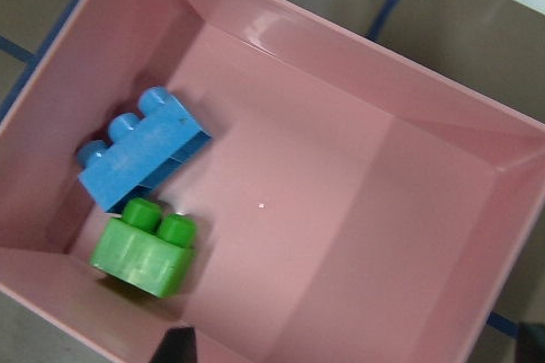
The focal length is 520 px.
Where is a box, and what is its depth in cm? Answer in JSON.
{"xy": [323, 59], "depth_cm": 38.5}
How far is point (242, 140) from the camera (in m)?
0.42
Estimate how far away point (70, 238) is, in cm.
42.2
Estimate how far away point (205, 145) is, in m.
0.43
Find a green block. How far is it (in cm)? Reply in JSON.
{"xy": [145, 255], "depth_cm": 38.6}
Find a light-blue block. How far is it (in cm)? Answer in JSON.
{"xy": [137, 153], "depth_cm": 39.6}
